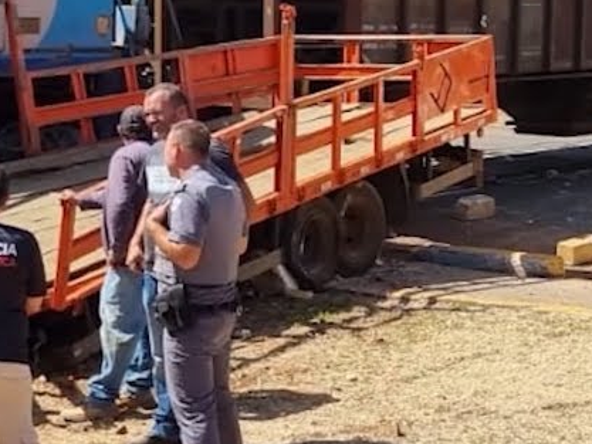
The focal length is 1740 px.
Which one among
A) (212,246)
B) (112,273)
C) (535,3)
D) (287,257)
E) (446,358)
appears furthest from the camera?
(535,3)

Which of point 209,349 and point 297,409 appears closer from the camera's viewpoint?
point 209,349

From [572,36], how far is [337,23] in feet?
13.2

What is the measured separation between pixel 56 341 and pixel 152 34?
5.12 meters

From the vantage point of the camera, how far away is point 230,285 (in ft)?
21.7

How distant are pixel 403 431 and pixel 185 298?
186 centimetres

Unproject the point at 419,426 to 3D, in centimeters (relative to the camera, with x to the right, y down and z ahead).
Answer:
(56, 93, 807)

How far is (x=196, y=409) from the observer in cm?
653

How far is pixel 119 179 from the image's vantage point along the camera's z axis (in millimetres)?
7667

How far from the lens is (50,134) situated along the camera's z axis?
37.3ft

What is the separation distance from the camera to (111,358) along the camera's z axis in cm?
812

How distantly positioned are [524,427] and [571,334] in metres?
2.00

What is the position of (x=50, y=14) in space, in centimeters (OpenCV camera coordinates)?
(-165, -139, 1160)

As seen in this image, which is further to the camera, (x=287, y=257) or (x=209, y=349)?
(x=287, y=257)

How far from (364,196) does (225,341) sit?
18.0 ft

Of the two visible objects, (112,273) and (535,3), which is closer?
(112,273)

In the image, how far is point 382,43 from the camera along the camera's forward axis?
46.0 ft

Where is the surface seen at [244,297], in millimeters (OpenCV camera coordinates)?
(-326, 475, 11085)

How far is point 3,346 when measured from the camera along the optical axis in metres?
5.93

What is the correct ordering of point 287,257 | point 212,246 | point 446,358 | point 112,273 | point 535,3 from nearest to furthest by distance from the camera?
point 212,246, point 112,273, point 446,358, point 287,257, point 535,3

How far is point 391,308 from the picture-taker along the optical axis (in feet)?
35.4

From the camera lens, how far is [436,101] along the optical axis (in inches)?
507

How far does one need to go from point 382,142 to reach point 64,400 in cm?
410
